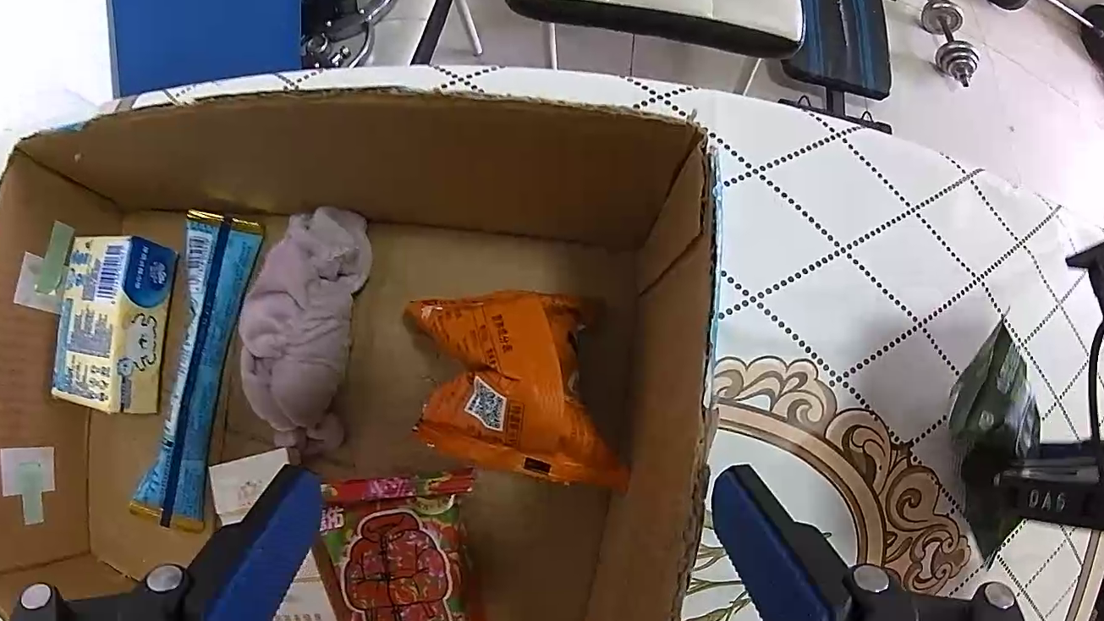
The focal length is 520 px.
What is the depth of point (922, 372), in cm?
21.9
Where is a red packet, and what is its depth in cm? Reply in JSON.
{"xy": [414, 618], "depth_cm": 19.3}
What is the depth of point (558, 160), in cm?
16.3
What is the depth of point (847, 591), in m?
0.065
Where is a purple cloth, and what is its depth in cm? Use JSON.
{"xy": [296, 309], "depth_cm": 20.2}
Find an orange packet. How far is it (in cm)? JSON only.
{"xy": [512, 412], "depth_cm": 16.7}
